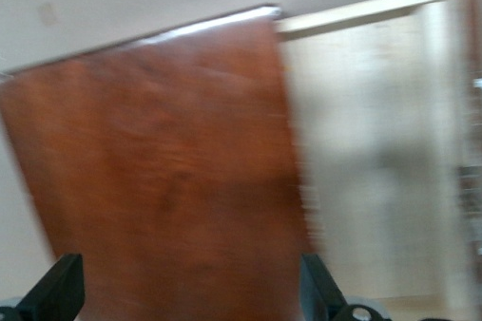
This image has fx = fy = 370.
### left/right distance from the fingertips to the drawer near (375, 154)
The side offset from the fingertips to the drawer near (375, 154) works out to 16.6 centimeters right.

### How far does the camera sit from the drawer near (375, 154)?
The estimated depth of the drawer near (375, 154) from the camera is 35.7 centimeters.

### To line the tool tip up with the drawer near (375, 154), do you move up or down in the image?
As shown by the wrist cam, the gripper reaches the drawer near (375, 154) in aim by moving up.

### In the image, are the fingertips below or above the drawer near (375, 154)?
In the image, the fingertips are below the drawer near (375, 154).

